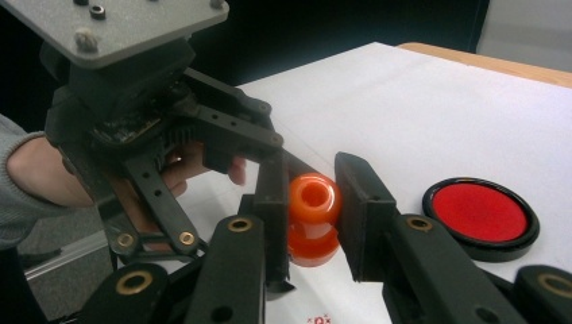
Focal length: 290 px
the spot at pixel x=58, y=65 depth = 108 mm
the spot at pixel x=398, y=24 vs the spot at pixel x=377, y=165 nearer camera = The spot at pixel x=377, y=165
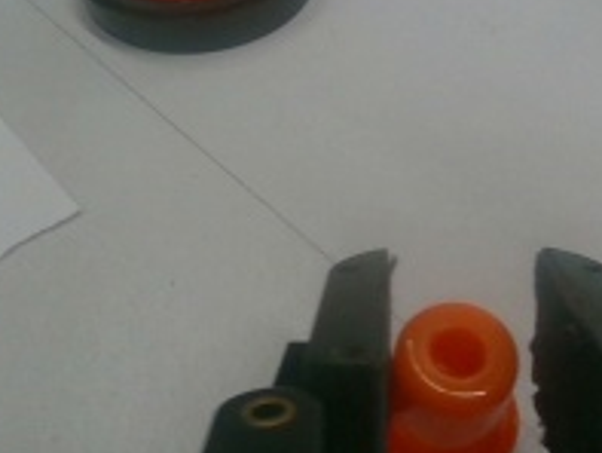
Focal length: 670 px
the orange spool @ x=456, y=408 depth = 81 mm
the spot at pixel x=129, y=74 vs the spot at pixel x=102, y=307 nearer camera = The spot at pixel x=102, y=307
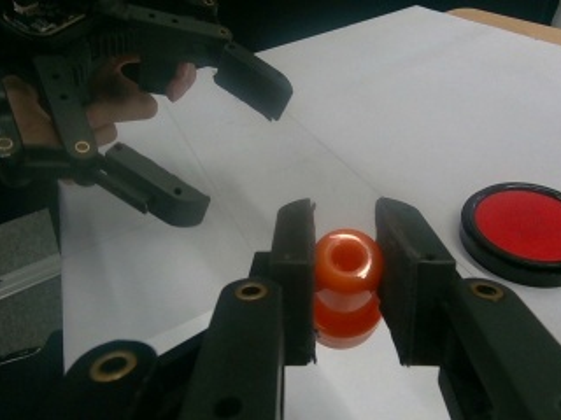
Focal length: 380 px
the orange stamp @ x=346, y=284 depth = 89 mm
the spot at pixel x=213, y=188 vs the spot at pixel x=398, y=307 nearer camera = The spot at pixel x=398, y=307
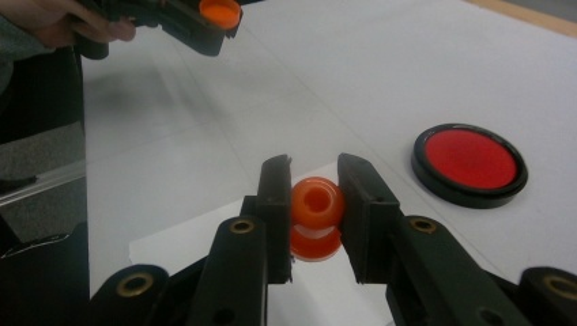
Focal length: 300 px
the small orange knob-shaped stamp @ x=316, y=216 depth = 80 mm
the spot at pixel x=294, y=280 vs the spot at pixel x=422, y=23 nearer camera = The spot at pixel x=294, y=280
